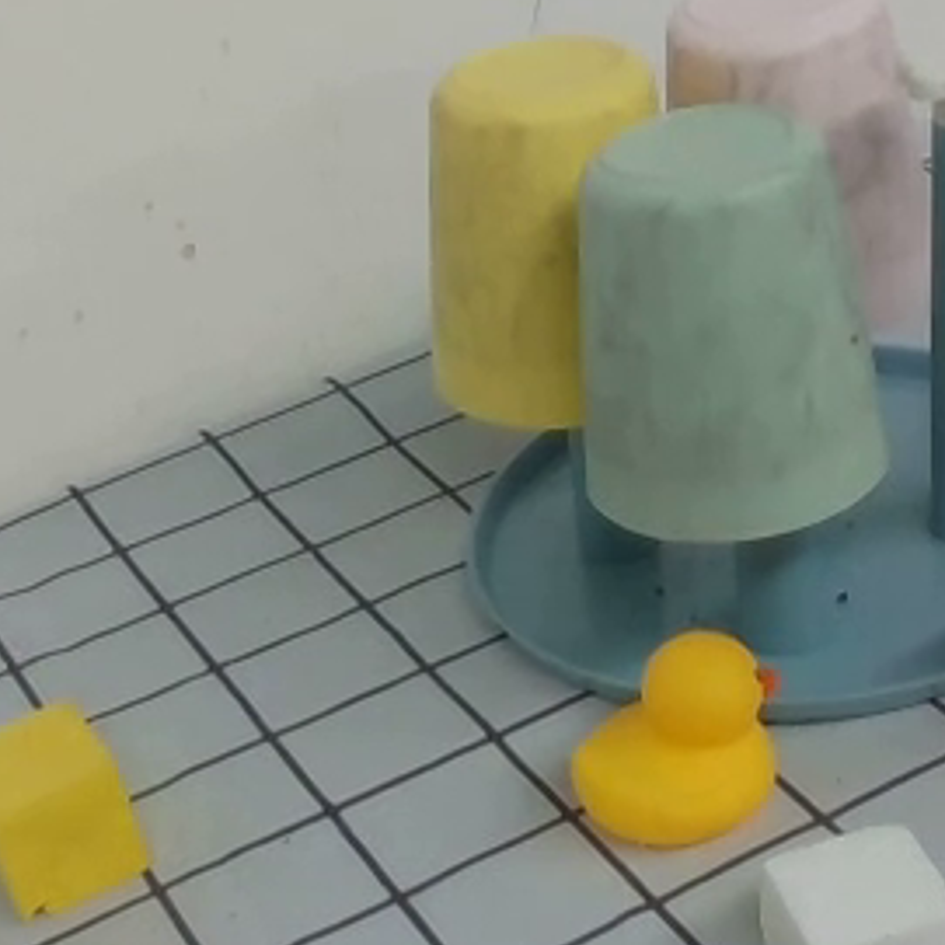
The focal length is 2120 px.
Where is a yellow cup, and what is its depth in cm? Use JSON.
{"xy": [528, 113], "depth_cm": 52.5}
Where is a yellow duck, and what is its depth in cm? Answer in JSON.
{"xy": [674, 768], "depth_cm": 50.0}
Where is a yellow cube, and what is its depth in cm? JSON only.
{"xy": [40, 782], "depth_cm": 51.2}
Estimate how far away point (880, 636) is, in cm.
56.4
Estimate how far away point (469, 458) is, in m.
0.68
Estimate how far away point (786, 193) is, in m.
0.48
